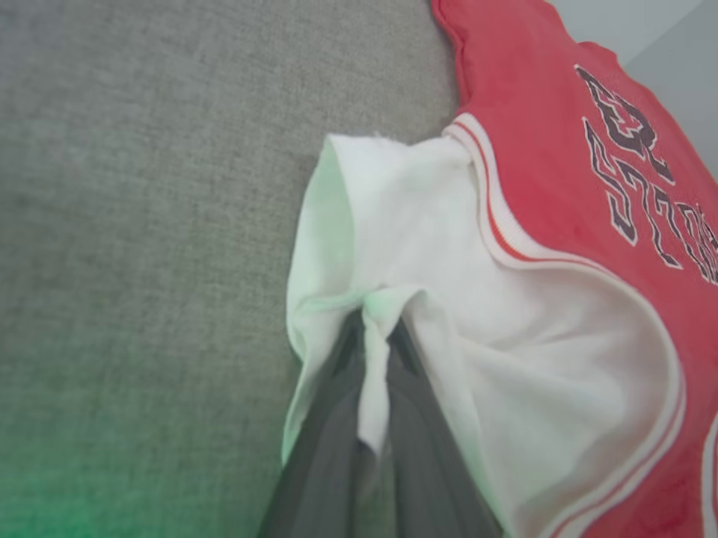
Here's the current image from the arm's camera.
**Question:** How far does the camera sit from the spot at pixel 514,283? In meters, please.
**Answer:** about 0.114 meters

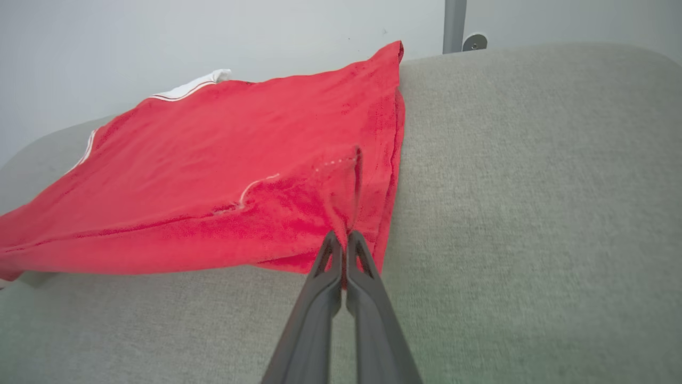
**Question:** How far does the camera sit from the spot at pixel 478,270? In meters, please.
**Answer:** about 0.155 meters

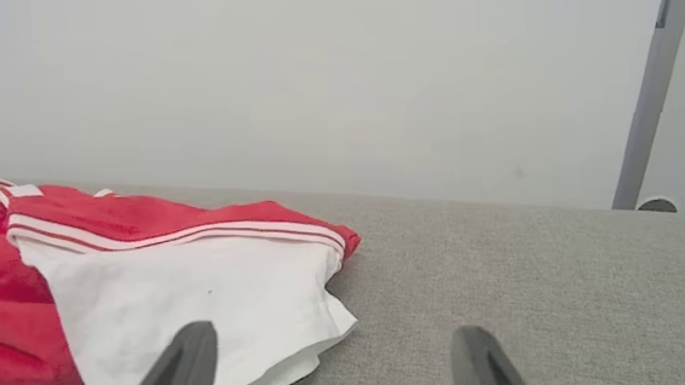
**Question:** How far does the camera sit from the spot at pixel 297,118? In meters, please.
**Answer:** about 0.677 meters

